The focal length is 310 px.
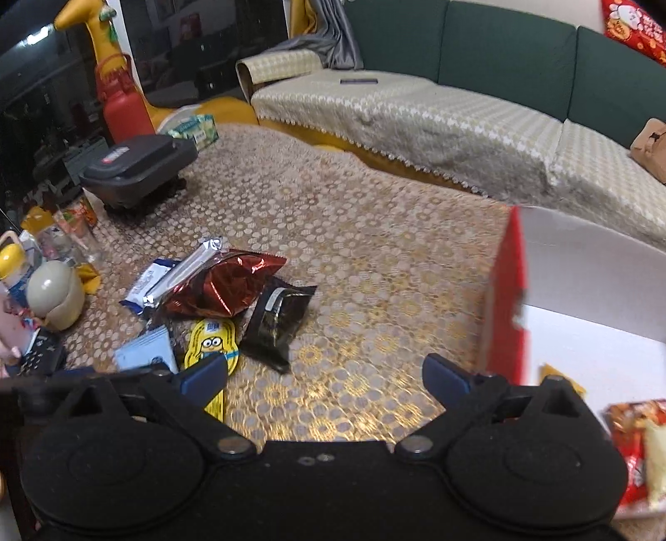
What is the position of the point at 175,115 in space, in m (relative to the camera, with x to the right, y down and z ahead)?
(-0.330, -0.366, 0.542)

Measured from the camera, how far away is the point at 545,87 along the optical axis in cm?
85.9

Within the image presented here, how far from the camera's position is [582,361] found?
216 mm

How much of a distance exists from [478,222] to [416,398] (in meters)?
0.251

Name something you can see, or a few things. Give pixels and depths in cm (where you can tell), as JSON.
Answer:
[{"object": "cardboard box", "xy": [505, 291], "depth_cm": 19.3}, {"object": "red-orange packet", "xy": [628, 420]}, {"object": "yellow packet", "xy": [550, 371]}]

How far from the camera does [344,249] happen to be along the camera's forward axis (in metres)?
0.351

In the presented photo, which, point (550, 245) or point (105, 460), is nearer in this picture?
point (105, 460)

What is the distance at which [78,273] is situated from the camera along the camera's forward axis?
0.335 m

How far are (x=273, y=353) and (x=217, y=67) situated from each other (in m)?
1.979

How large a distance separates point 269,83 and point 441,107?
2.943 feet

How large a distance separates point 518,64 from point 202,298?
4.806 feet

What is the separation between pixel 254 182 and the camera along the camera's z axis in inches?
18.83

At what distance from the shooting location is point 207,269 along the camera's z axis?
27.0 cm

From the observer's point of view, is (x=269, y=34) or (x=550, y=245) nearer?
(x=550, y=245)

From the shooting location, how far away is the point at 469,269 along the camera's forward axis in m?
0.312

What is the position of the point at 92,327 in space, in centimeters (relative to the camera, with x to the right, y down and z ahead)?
(-29.8, 5.5, 30.7)

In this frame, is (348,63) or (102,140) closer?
(348,63)

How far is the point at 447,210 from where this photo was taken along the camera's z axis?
38.3 centimetres
